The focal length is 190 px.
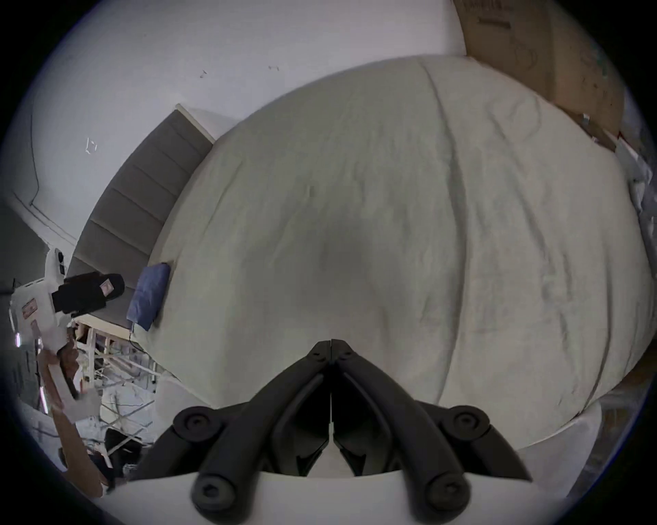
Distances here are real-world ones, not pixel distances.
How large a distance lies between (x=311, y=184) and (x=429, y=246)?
0.197 m

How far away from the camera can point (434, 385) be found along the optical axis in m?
0.123

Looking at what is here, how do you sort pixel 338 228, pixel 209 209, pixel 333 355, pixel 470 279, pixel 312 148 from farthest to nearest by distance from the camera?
pixel 209 209
pixel 312 148
pixel 338 228
pixel 470 279
pixel 333 355

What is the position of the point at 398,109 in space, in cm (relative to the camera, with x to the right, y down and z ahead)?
(13.8, -30.2, 28.9)

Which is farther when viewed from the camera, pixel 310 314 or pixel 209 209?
pixel 209 209

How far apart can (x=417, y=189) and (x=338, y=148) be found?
0.170 meters

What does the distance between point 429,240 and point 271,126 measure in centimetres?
61.3

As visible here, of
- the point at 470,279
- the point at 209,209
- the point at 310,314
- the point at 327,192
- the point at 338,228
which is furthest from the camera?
the point at 209,209

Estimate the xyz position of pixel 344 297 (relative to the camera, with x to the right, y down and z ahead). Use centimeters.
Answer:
(1.5, 3.4, 18.9)

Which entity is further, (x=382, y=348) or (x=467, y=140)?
(x=467, y=140)

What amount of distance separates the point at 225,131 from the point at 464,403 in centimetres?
143.5

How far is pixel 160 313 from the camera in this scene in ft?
1.167

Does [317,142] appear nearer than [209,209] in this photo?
Yes

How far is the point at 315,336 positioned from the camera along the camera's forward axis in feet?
0.607

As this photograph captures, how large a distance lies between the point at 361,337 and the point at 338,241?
0.108 meters

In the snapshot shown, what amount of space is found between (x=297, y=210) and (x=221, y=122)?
3.720 ft

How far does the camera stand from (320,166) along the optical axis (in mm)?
295

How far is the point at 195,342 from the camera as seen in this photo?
0.845 ft

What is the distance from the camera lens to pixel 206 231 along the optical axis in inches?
15.06

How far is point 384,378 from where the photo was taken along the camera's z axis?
67mm

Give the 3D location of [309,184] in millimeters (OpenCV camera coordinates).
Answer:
(-29, -122, 286)

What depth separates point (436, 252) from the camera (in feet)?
0.550

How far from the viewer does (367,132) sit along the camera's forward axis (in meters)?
0.288
